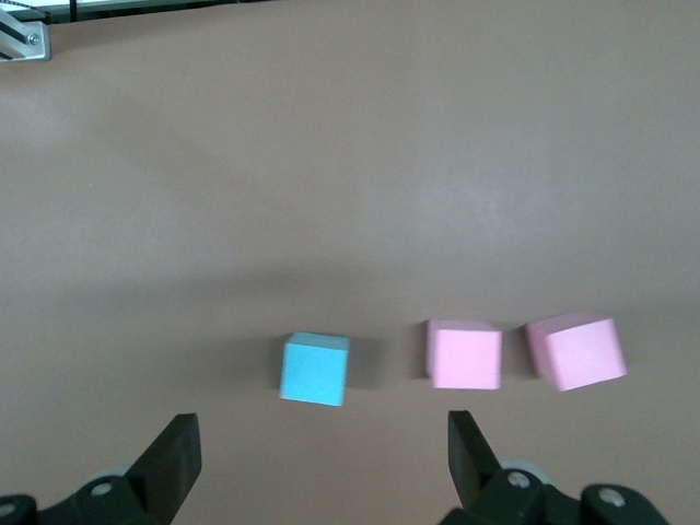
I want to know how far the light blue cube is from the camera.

approx. 42.7 centimetres

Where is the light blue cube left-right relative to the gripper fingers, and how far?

left: 2.4 centimetres

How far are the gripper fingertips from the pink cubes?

approx. 28.6 centimetres

